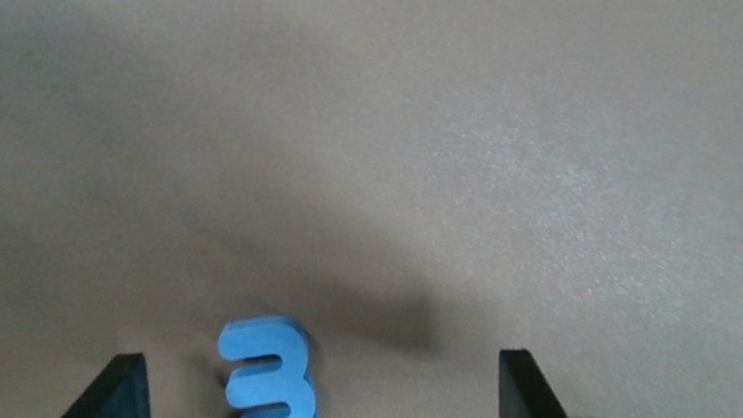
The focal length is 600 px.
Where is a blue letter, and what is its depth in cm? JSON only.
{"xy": [272, 387], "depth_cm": 16.5}
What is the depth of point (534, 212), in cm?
17.5
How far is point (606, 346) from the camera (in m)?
0.18
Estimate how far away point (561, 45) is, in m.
0.17
